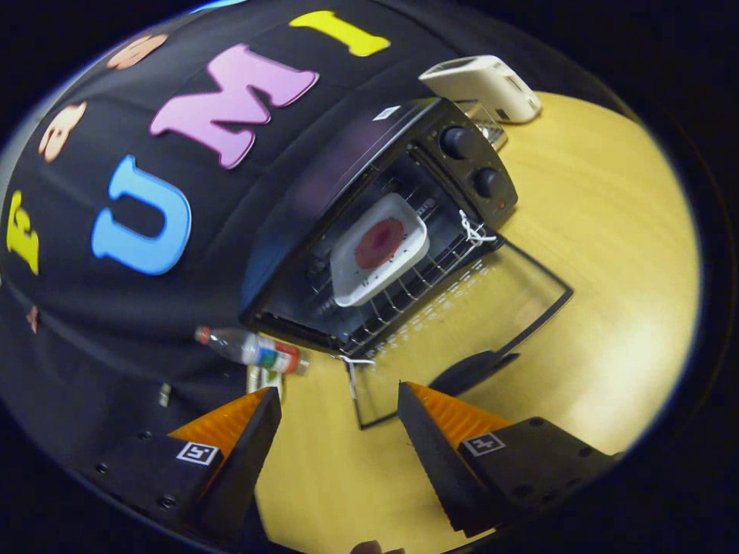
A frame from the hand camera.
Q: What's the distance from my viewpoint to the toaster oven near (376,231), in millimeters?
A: 341
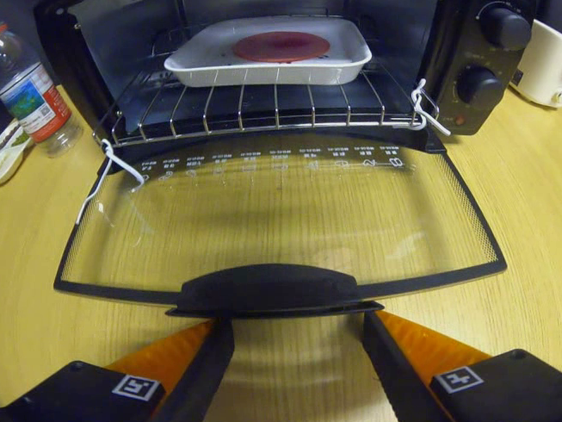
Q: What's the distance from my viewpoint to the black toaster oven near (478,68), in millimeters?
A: 140
